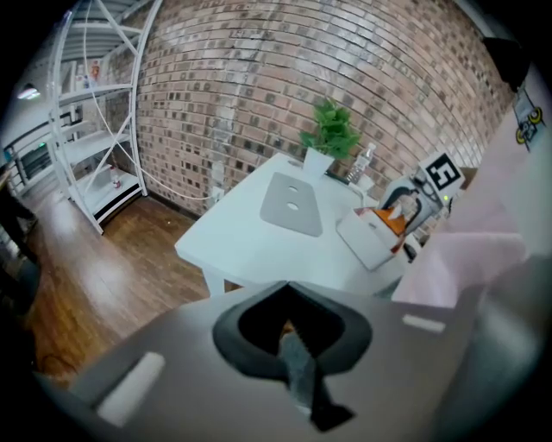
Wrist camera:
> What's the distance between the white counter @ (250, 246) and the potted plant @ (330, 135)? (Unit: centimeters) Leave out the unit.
43.0
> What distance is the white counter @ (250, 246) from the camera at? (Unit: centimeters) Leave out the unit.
16.8
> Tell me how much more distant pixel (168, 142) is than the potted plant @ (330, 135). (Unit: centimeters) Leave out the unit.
23.3
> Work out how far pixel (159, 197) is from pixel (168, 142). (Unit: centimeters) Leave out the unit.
52.8
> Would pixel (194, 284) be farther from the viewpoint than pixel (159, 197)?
Nope.
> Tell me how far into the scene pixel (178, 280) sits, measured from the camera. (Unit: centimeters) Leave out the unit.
62.6
